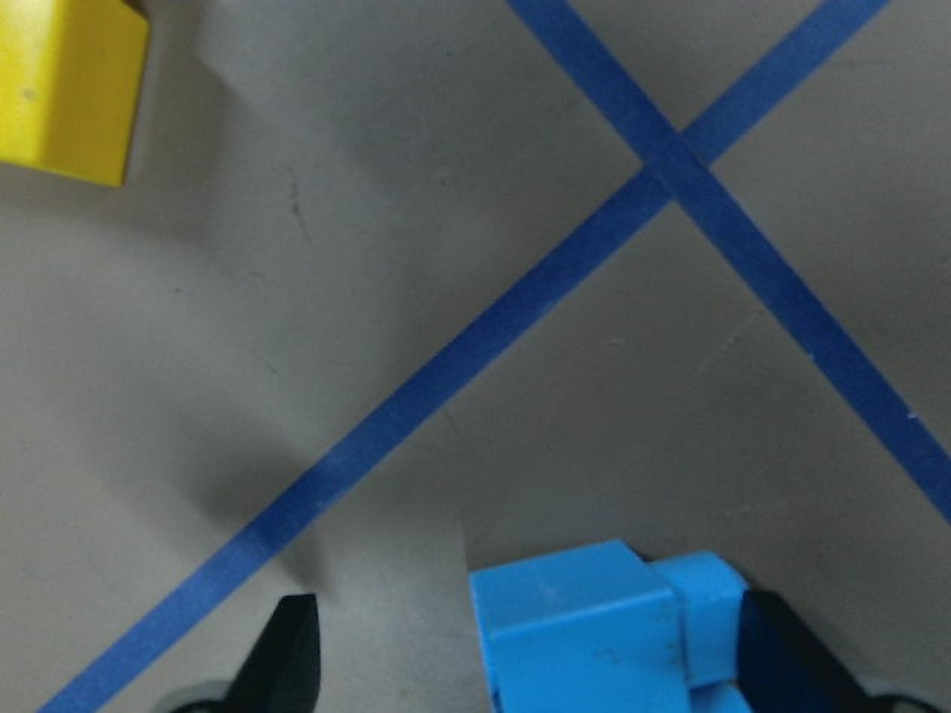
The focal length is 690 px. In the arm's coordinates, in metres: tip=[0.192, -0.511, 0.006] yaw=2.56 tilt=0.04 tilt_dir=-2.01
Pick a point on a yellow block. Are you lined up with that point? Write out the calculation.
Yellow block: pixel (70, 52)
Going straight down, the gripper lands at: (532, 606)
Offset right in the image ≈ -0.086 m
Offset up in the image ≈ 0.118 m
Image right, in the arm's axes = (cos(yaw), sin(yaw)) = (cos(2.56), sin(2.56)) = (-0.836, 0.549)
Image up, in the arm's axes = (-sin(yaw), cos(yaw)) = (-0.549, -0.836)
Move = offset right × image right + offset up × image up = -0.086 × (-0.836, 0.549) + 0.118 × (-0.549, -0.836) = (0.007, -0.146) m
New position = tip + move = (0.192, -0.511) + (0.007, -0.146) = (0.199, -0.657) m
Length of the move = √(0.007² + (-0.146)²) = 0.146 m
Lined up (within 0.02 m)? 0.146 ≥ 0.02, so no
